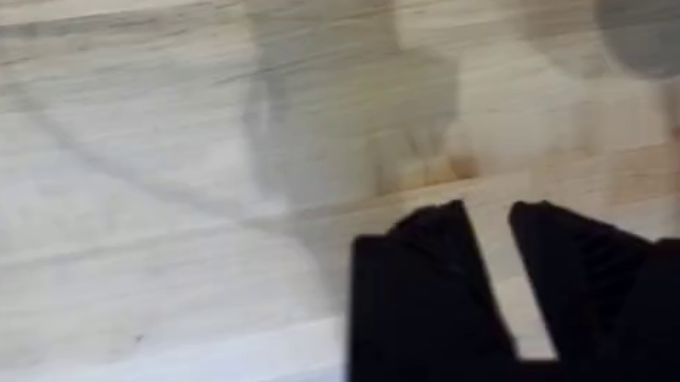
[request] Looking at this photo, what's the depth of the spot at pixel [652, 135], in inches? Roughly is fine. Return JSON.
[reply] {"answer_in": 15}
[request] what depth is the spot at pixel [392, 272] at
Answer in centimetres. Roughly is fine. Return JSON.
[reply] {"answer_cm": 15}
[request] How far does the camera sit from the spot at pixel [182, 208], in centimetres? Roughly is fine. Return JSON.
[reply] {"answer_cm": 34}
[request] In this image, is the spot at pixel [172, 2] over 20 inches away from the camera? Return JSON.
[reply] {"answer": false}
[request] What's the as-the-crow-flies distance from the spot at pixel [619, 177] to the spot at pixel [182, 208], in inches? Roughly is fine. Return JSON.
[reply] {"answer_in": 12}
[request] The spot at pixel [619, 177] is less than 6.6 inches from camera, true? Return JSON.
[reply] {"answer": false}
